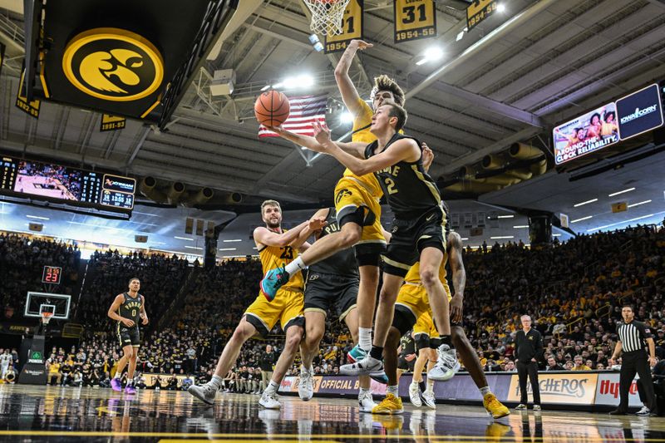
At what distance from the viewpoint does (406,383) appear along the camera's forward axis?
14.3 m

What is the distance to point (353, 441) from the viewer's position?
2486 mm

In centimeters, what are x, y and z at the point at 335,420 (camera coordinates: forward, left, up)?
(396, -2, -142)

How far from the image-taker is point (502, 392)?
12438mm

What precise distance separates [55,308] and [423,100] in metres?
19.3

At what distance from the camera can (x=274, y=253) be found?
21.2 feet

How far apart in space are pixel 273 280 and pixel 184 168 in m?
24.6

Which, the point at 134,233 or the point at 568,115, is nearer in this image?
the point at 568,115

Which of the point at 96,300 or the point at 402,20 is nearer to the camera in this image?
the point at 402,20

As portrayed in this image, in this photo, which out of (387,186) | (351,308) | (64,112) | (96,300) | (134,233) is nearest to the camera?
(387,186)

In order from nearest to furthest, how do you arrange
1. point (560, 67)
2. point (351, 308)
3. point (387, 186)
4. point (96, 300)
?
point (387, 186)
point (351, 308)
point (560, 67)
point (96, 300)

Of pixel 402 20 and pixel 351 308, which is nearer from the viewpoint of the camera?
pixel 351 308

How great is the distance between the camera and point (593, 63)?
17.6m

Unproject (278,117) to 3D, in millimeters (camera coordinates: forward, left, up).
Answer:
(5445, 534, 1018)

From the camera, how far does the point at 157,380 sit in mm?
23031

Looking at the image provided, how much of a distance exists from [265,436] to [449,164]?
81.2ft

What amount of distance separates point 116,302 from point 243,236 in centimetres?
2616

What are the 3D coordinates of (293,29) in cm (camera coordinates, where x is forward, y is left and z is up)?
(1639, 116, 567)

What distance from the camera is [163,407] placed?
506 centimetres

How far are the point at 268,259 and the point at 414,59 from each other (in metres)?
12.0

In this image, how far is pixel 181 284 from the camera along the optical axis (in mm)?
35438

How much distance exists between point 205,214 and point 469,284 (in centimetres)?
1559

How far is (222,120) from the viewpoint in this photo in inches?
806
